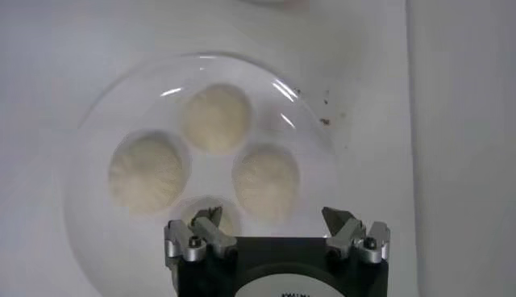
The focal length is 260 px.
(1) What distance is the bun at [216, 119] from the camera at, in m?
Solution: 0.333 m
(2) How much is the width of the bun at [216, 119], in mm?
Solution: 85 mm
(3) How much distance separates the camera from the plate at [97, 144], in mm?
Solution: 289 mm
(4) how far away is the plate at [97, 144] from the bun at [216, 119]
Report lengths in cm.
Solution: 13.6 cm
